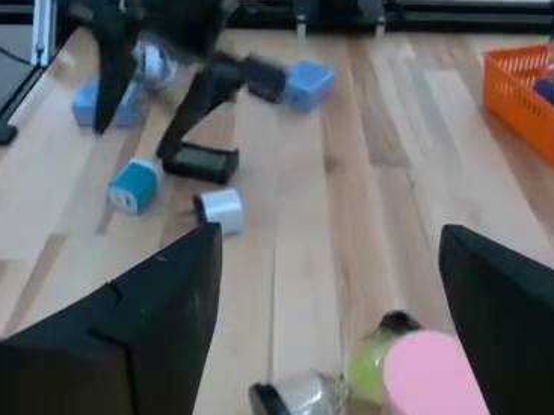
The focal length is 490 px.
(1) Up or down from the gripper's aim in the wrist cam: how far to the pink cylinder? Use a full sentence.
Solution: The TCP, moving up or down in the tool frame to center on the pink cylinder, needs to go 0.100 m down.
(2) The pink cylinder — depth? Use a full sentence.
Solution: As far as I can tell, the pink cylinder is 0.193 m from the camera.
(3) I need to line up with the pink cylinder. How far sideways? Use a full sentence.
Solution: The horizontal offset in the image from the tool tip to the pink cylinder is 0.048 m right.
